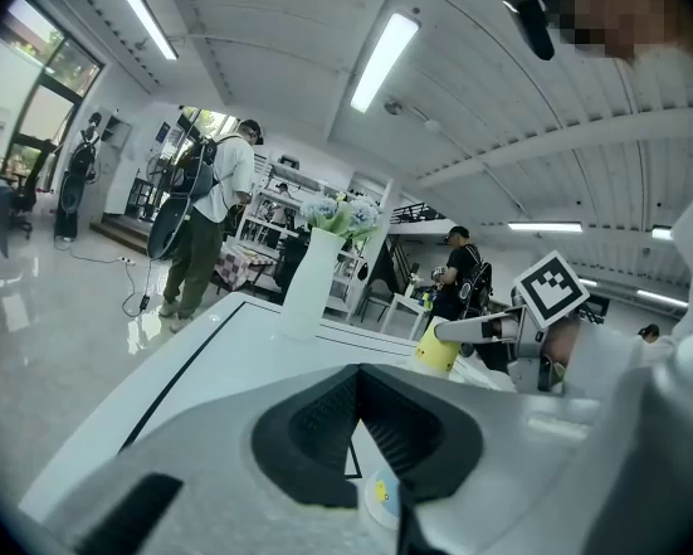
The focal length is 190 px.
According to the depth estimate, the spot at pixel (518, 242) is 359 centimetres from the camera.
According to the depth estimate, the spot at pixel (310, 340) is 42 centimetres from the camera.
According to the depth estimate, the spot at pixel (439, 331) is 23 centimetres from the camera.
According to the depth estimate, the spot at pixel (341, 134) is 279 centimetres from the camera.
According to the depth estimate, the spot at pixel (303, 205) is 38 centimetres from the camera.
